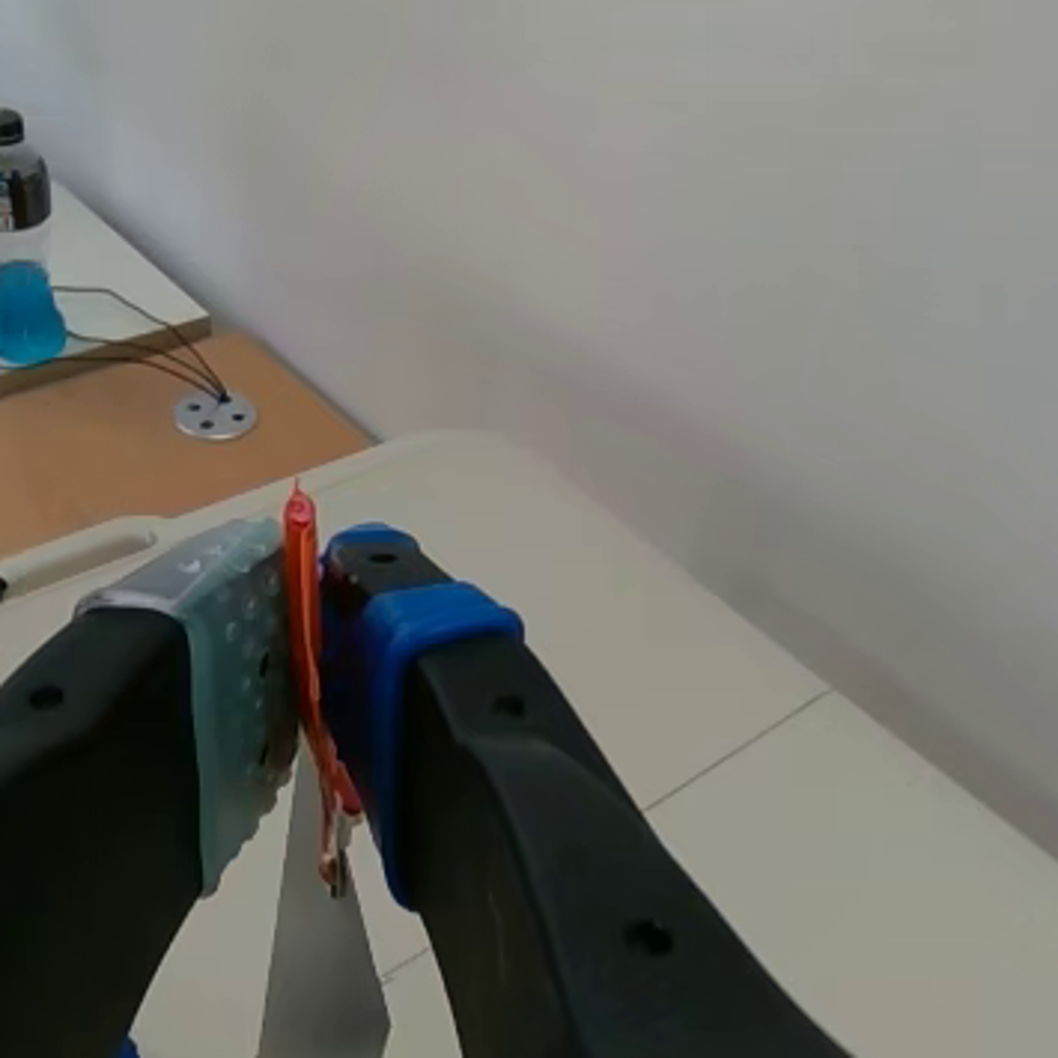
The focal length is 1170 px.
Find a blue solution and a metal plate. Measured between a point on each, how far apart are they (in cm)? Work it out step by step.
Blue solution: pixel (28, 326), depth ≈ 108.5 cm
Metal plate: pixel (207, 415), depth ≈ 106.8 cm
Difference in the image plane ≈ 19.1 cm
Depth difference = 108.5 - 106.8 = 1.7 cm
Distance = √(difference in the image plane² + depth difference²) = √(19.1² + 1.7²) = 19.2 cm
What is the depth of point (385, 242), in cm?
94.5
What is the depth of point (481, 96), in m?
0.798
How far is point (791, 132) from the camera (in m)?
0.623
